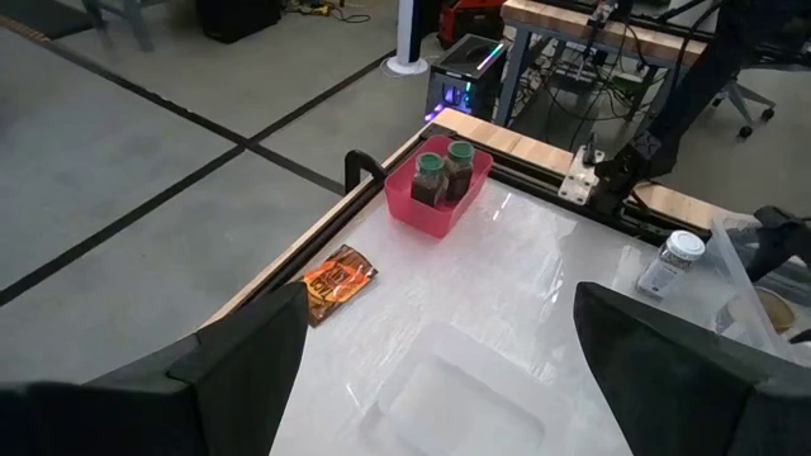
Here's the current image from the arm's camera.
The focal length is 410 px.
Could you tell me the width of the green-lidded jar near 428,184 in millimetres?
53
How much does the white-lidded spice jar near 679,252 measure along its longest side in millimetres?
111
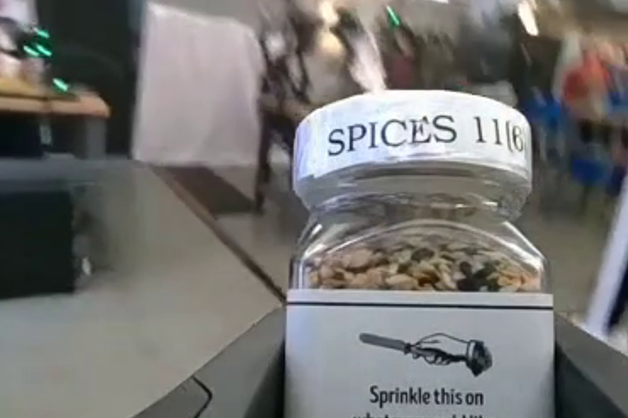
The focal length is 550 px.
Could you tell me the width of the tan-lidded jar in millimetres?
40
